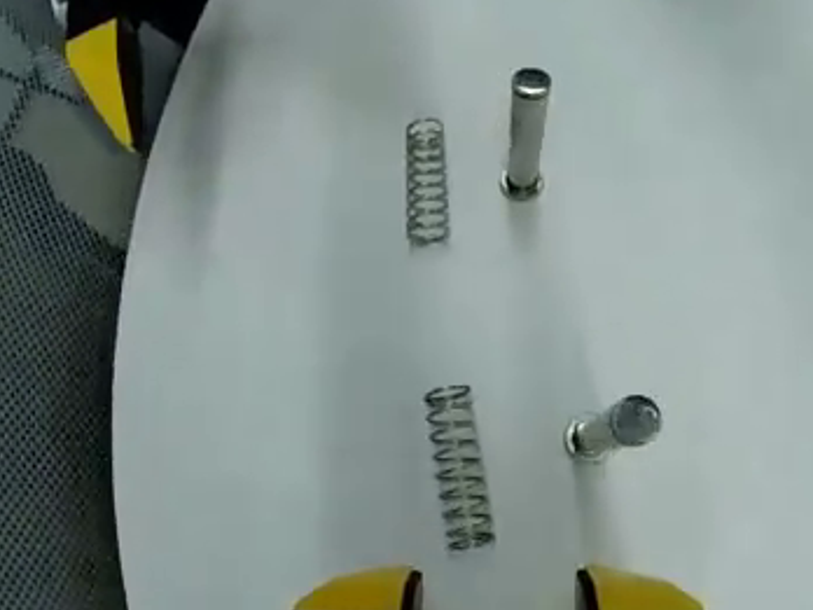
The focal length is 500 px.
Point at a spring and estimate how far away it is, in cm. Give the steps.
Pixel: (449, 403)
Edges: (445, 386), (472, 547)
Span in the image = √((472 - 445)² + (547 - 386)²) = 163 px
Physical span ≈ 5.4 cm
Depth = focal length · physical span / span in the image = 500 · 5.4 / 163 = 16.6 cm
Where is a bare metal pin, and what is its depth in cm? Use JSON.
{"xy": [631, 424], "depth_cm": 10.3}
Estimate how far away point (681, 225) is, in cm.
18.0
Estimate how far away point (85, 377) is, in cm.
18.8
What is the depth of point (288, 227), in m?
0.181
